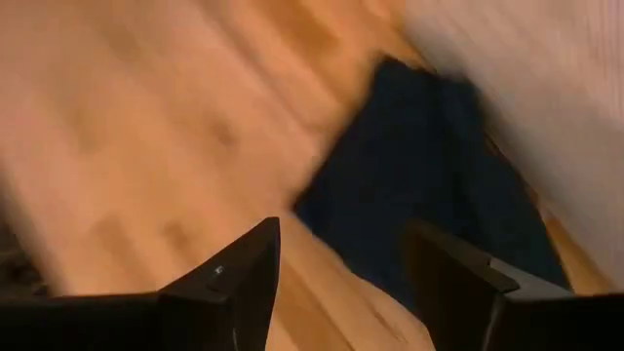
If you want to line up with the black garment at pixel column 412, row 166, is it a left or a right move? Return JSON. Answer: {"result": "right"}
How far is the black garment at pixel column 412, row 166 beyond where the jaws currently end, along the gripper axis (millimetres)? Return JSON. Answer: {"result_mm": 180}
